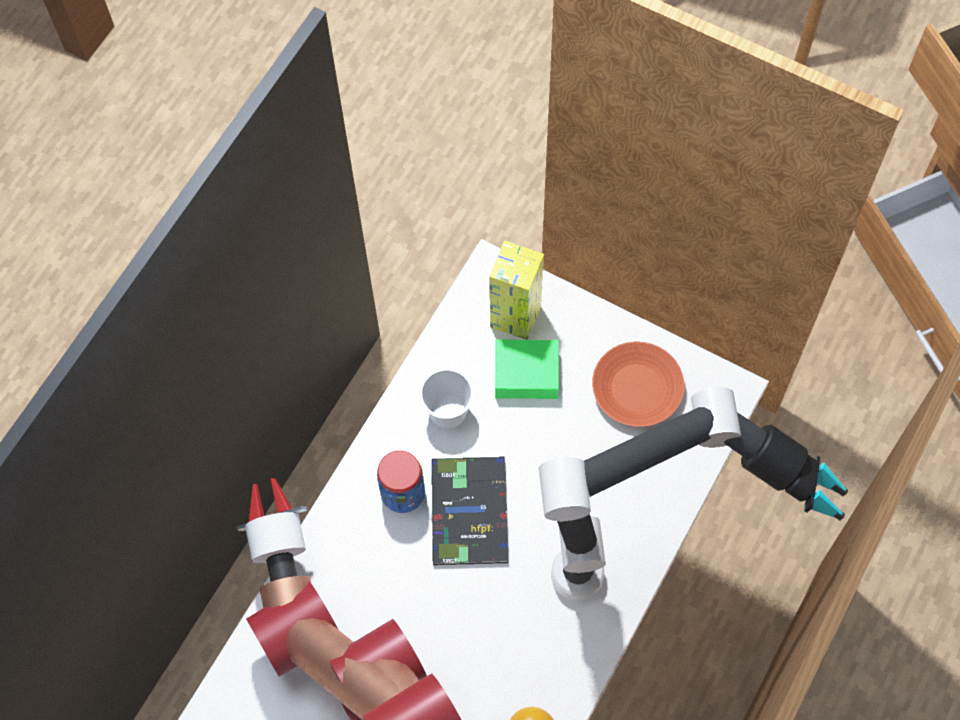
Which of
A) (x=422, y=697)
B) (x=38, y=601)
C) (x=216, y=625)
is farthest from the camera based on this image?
(x=216, y=625)

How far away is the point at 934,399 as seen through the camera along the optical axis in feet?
7.313

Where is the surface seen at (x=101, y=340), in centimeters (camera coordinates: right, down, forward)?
(-51.5, -2.7, 222.2)

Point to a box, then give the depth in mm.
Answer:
(526, 369), 2616 mm

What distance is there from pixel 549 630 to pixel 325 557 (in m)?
0.365

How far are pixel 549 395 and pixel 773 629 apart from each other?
2.848 feet

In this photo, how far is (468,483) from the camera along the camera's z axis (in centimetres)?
257.1

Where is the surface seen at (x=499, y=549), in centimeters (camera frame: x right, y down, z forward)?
(3.0, 29.3, 252.7)

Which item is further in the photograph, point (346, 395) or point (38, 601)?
point (346, 395)

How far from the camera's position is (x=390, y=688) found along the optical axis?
87.03 inches

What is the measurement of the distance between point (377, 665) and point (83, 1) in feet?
6.393

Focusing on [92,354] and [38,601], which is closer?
[92,354]

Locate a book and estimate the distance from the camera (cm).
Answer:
(469, 510), 255.3 cm

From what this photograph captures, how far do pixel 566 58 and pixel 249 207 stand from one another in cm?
57.6

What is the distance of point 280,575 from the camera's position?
240.9 cm

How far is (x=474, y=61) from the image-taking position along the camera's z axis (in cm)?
372.3

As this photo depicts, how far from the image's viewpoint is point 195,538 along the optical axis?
2971 mm

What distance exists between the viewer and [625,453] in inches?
85.49

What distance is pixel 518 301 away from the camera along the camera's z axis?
8.399 feet
